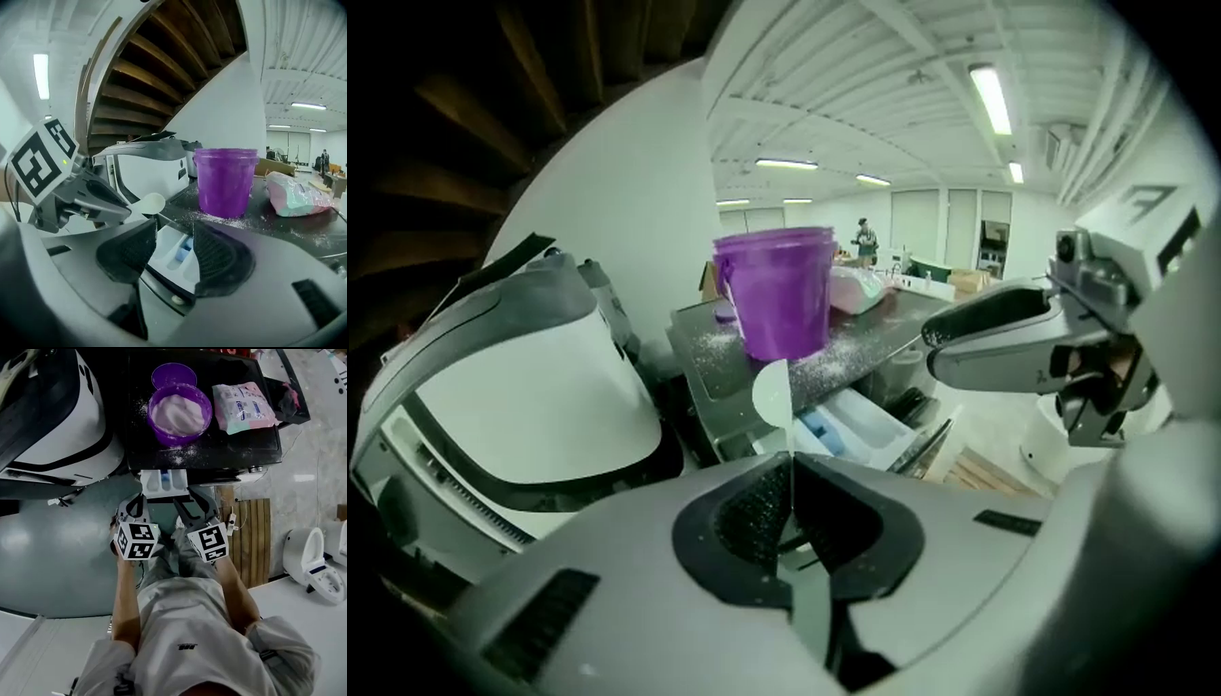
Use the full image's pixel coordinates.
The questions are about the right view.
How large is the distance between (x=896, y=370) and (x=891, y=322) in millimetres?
98

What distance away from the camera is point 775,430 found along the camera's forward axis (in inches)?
9.11

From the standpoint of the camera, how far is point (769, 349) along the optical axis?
0.277 meters

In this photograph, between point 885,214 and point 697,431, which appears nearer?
point 697,431

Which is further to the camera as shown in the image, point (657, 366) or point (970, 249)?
point (970, 249)

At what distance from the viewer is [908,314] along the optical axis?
0.390 metres

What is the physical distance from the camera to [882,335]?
1.066ft

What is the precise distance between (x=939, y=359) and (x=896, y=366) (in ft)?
0.757

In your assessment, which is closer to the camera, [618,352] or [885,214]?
[618,352]

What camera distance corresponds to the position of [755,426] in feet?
0.636

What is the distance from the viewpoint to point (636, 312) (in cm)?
126.8

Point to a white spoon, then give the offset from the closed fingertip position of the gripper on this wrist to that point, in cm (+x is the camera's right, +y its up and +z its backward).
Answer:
(772, 396), offset (-1.8, 2.3, -2.4)

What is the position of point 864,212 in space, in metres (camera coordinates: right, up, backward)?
(2.036, 3.681, -4.688)

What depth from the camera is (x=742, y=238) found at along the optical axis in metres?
0.197

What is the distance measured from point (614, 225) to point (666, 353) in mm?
1008

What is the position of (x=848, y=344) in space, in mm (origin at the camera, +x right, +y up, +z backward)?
(92, 10, -308)

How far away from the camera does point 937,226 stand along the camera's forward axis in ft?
12.685

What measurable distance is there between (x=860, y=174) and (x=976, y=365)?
5460 mm
